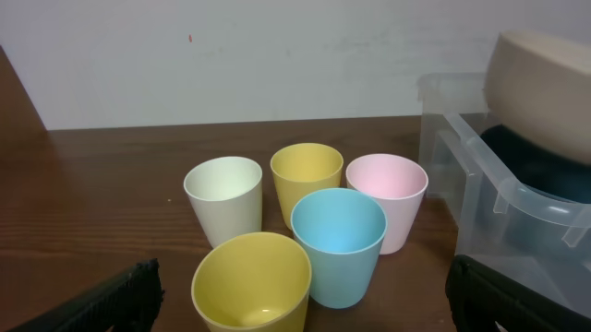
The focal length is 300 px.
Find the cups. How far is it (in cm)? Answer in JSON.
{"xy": [337, 242], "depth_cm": 28.9}
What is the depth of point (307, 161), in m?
0.342
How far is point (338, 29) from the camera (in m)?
0.506
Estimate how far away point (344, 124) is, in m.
0.574
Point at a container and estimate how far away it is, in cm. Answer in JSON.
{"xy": [480, 217], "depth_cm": 25.2}
